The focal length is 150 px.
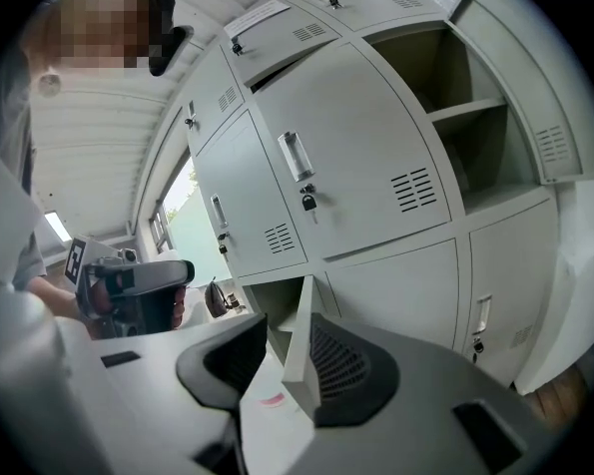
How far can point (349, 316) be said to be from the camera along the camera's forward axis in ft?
1.04

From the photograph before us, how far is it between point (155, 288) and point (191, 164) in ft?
7.48

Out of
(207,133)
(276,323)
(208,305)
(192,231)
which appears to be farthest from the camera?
(192,231)

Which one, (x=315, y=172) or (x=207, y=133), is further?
(x=207, y=133)

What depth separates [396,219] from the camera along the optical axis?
0.778 ft

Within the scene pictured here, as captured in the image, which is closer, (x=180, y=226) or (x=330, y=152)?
(x=330, y=152)

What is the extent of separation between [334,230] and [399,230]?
4.64 inches

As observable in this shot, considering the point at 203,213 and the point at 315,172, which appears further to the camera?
the point at 203,213

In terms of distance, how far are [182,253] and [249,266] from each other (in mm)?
2587

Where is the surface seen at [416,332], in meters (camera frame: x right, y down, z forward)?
(0.271, 0.210, 0.254)

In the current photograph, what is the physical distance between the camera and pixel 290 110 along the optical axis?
267 mm

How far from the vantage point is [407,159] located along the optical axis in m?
0.21

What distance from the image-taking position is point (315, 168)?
0.904ft

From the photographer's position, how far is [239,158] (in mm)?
352

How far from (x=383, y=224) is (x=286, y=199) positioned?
201 mm

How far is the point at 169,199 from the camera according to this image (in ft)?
7.04

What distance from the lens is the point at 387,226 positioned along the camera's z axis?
0.805ft

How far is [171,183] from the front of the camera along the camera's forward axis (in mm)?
1960

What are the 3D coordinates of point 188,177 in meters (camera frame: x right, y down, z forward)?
(-1.515, -0.862, 1.745)

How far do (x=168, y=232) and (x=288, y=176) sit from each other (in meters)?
3.13

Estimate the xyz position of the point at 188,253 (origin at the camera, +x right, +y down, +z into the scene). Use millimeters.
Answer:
(-1757, 261, 2093)

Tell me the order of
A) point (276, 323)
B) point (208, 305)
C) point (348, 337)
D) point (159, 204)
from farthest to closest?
point (159, 204), point (208, 305), point (276, 323), point (348, 337)

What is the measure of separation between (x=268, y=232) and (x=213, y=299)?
176.8 centimetres
